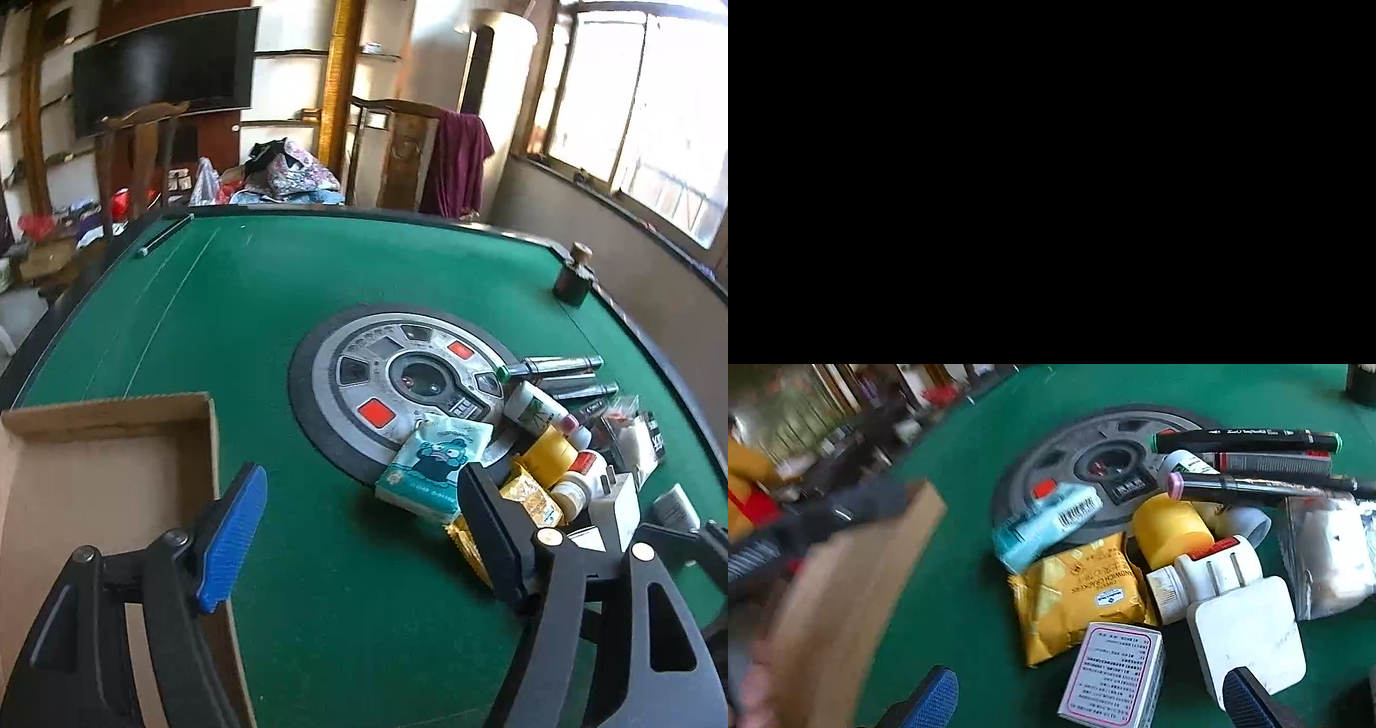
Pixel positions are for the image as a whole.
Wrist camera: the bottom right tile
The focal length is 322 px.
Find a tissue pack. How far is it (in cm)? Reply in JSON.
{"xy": [1043, 523], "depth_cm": 20.8}
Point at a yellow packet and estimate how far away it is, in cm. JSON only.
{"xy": [1075, 596], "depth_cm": 16.7}
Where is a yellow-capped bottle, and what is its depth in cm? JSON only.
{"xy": [1171, 529], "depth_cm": 16.3}
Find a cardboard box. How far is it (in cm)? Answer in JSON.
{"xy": [850, 591], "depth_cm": 28.2}
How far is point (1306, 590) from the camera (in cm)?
12.2
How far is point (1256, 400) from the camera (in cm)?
28.0
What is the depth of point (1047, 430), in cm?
34.9
